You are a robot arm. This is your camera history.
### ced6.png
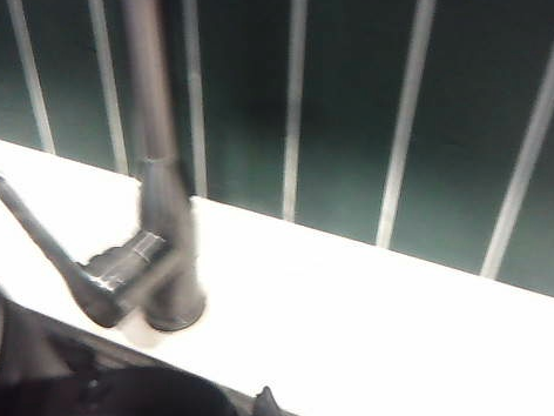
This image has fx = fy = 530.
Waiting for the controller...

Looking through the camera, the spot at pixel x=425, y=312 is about 16.0 in away.
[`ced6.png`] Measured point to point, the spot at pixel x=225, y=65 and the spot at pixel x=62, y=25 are 5.5 in apart.
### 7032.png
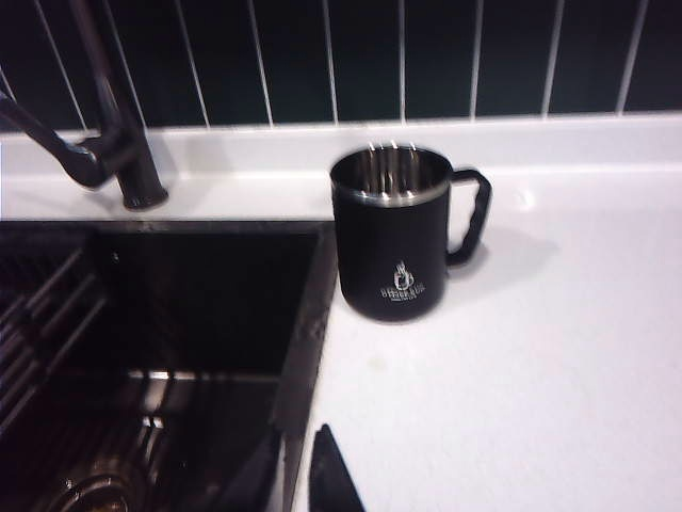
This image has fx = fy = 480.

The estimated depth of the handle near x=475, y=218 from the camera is 14.5 in.
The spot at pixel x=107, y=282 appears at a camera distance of 20.5 in.
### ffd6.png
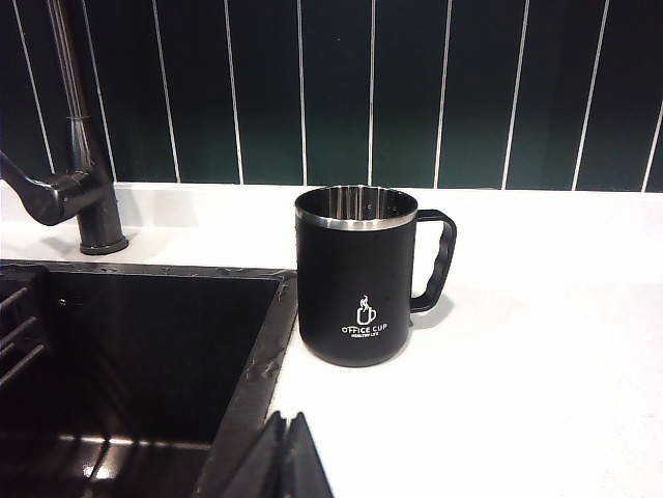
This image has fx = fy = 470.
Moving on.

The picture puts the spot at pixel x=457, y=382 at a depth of 12.5 in.
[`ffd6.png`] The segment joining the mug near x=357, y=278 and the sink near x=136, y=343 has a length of 11.7 in.
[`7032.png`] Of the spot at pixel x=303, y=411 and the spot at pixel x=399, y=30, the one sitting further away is the spot at pixel x=399, y=30.
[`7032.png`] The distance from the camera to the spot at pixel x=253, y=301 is 20.8 in.
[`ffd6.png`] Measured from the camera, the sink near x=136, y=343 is 19.1 in away.
